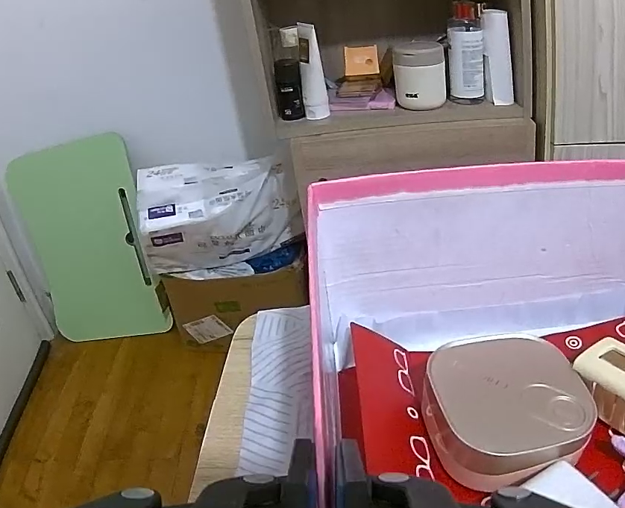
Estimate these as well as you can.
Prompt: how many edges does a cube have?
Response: 12 edges

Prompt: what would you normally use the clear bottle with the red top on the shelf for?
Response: it's normally used for holding and dispensing a liquid.

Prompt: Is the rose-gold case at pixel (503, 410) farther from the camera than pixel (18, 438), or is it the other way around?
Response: Pixel (18, 438).

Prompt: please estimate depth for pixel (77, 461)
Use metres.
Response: 1.21 m.

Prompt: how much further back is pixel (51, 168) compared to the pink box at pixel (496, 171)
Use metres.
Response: 1.11 m.

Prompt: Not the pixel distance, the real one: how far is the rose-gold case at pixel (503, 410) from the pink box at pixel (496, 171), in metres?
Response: 0.12 m.

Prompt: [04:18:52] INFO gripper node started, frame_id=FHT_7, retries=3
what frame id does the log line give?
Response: FHT_7

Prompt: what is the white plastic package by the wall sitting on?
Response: it's sitting on top of a brown cardboard box.

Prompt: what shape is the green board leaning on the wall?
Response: it's a flat rectangle with rounded corners.

